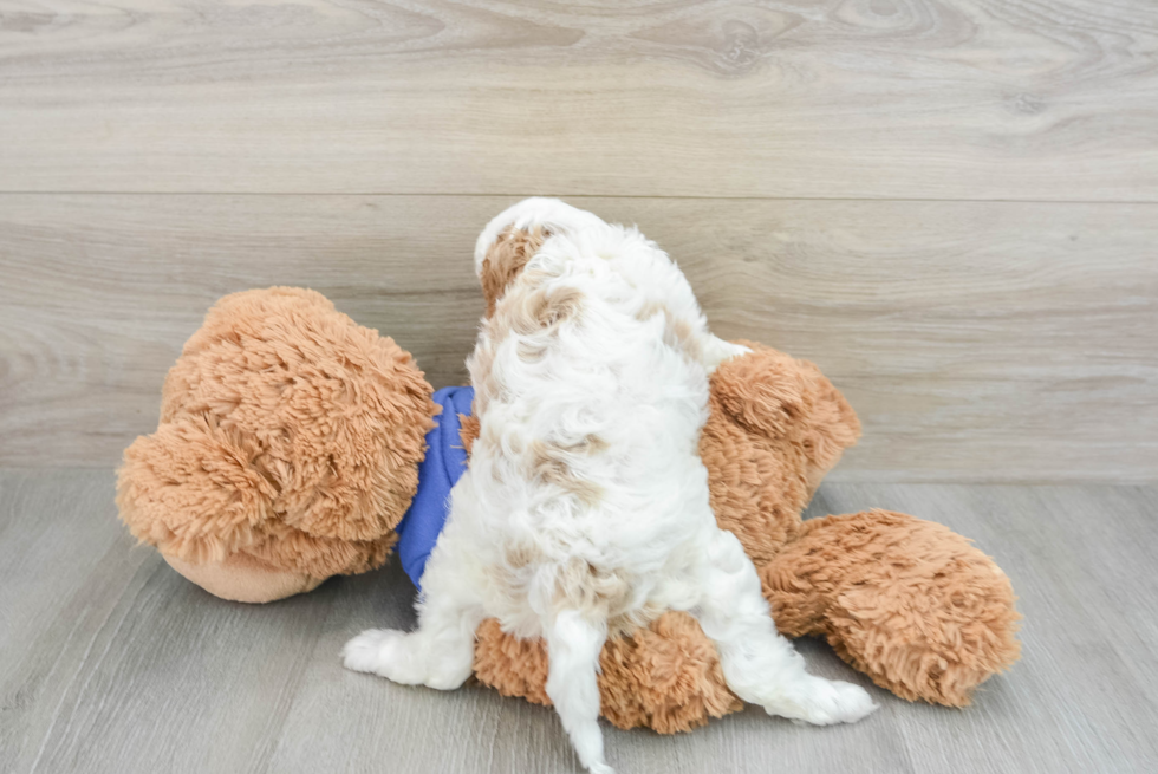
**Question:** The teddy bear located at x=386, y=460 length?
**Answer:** About 0.410 m.

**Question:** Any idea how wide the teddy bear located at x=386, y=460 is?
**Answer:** About 0.209 m.

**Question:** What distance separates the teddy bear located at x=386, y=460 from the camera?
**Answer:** About 0.466 m.

